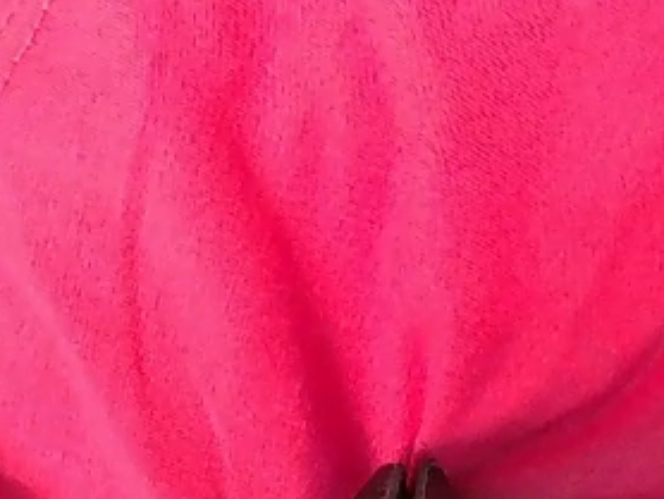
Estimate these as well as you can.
Prompt: Range to point (662, 29)? Answer in a sentence.
Response: In camera coordinates, point (662, 29) has a depth of 12.3 centimeters.

Prompt: Range to point (359, 189)? Answer in a sentence.
Response: In camera coordinates, point (359, 189) has a depth of 13.6 centimeters.

Prompt: Range to point (481, 5)? Answer in a sentence.
Response: In camera coordinates, point (481, 5) has a depth of 12.6 centimeters.

Prompt: Range to point (68, 137)? Answer in a sentence.
Response: In camera coordinates, point (68, 137) has a depth of 14.8 centimeters.

Prompt: Range to point (557, 335)? Answer in a sentence.
Response: In camera coordinates, point (557, 335) has a depth of 12.6 centimeters.

Prompt: Range to point (457, 165)? Answer in a sentence.
Response: In camera coordinates, point (457, 165) has a depth of 12.8 centimeters.

Prompt: How far is point (20, 158) away from point (457, 165)? Answer in a sentence.
Response: Point (20, 158) and point (457, 165) sit about 6.8 centimeters from each other.

Prompt: Let me know the depth of point (20, 158). Answer in a sentence.
Response: The camera sees point (20, 158) at a depth of 15.1 centimeters.

